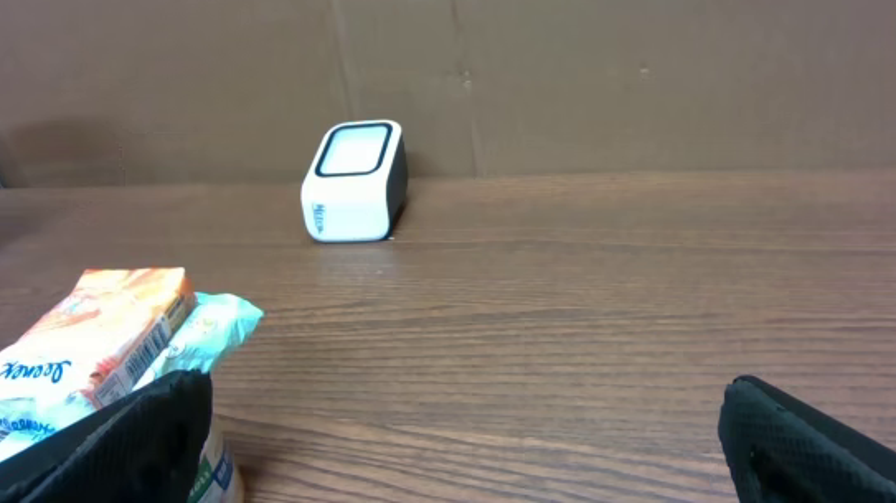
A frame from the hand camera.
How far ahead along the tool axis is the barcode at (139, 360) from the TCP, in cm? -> approximately 10.4 centimetres
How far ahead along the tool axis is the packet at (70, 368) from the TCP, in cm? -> approximately 8.8 centimetres
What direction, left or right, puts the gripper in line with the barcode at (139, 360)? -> left
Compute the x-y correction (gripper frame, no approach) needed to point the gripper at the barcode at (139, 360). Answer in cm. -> 13.9 centimetres left, then 8.2 centimetres down
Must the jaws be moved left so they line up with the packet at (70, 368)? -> yes
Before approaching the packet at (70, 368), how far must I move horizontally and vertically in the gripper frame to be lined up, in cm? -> 15.5 centimetres left, then 7.3 centimetres down
